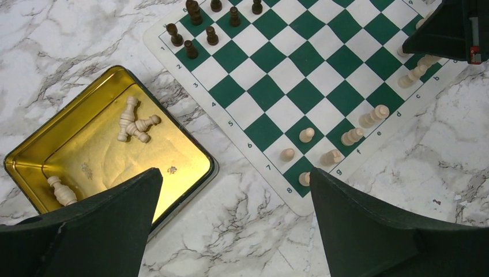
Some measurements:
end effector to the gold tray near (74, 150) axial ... 11.8 cm
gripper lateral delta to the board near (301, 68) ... right 8.2 cm
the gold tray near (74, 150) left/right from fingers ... left 21.6 cm
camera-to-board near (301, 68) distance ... 33.5 cm
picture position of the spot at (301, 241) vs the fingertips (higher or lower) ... lower
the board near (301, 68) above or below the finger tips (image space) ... above
